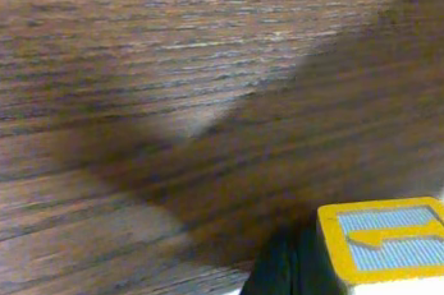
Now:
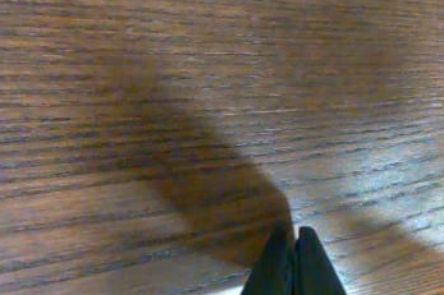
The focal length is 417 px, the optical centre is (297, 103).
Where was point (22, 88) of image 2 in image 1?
out of view
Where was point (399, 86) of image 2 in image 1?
[342, 13]
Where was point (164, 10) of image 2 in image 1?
out of view
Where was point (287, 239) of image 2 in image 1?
on the gripper
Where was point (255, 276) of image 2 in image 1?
on the gripper
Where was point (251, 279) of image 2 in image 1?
on the gripper
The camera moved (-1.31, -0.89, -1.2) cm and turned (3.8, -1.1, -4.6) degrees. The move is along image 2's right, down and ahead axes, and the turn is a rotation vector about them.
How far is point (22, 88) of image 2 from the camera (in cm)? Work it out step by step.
In image 1: out of view, so can't triangulate
Estimated depth: about 7.0 cm
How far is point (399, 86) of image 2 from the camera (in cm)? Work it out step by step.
In image 1: (342, 13)
Lens distortion: small
With the camera's turn undone = (342, 13) rotated by (-3.8, 1.1, 4.6) degrees = (355, 46)
Shift in x = 355 - 399 = -44 px
Pixels from centre = 355 - 297 = 58 px
Depth = (focal length * move right - pixels from centre * move ahead) / shift = (417 * (-1.31) - 58 * (-1.2)) / (-44) = (-546.27 - (-69.6)) / (-44) = -476.67 / (-44) = 10.8 cm
